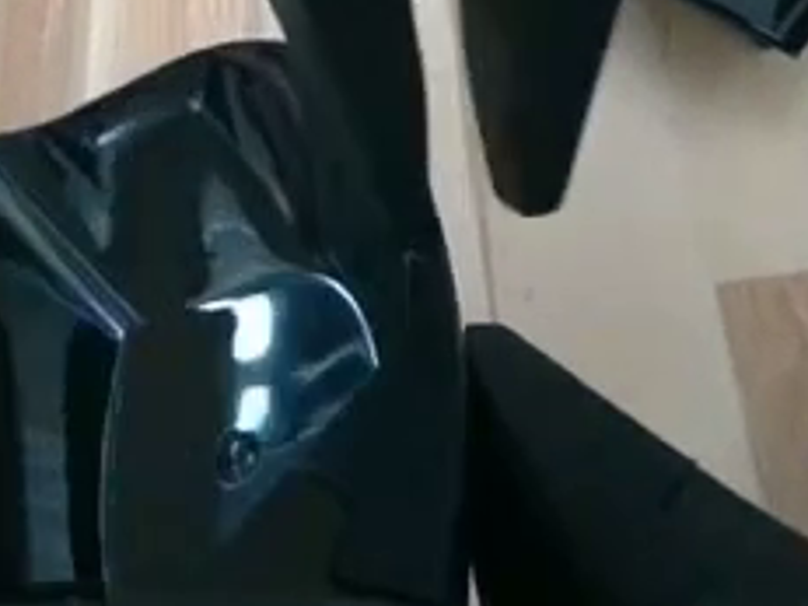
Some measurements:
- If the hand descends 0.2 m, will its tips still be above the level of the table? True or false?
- false
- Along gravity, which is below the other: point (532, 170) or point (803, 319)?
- It's point (803, 319).
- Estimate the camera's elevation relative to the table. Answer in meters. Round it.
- The camera is at 0.21 m.
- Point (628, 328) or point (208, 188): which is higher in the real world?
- It's point (208, 188).
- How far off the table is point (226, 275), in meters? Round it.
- It's 0.09 m up.
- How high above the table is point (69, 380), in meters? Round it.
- It's 0.08 m up.
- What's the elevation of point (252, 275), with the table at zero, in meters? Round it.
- Its height is 0.09 m.
